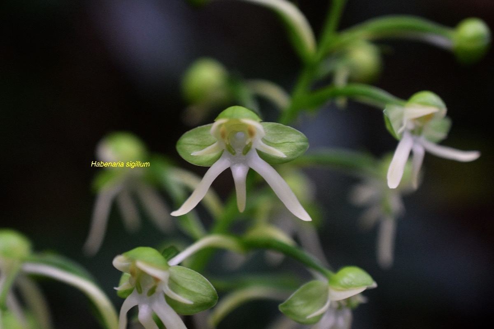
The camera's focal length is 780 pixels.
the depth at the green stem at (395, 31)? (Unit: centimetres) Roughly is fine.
about 11 cm

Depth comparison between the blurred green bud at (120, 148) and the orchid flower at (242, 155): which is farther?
the blurred green bud

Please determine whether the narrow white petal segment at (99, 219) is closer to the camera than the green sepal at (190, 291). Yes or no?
no

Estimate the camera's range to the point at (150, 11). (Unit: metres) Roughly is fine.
about 0.16 m

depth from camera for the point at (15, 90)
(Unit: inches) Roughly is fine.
about 6 in

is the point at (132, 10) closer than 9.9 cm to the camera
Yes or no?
no

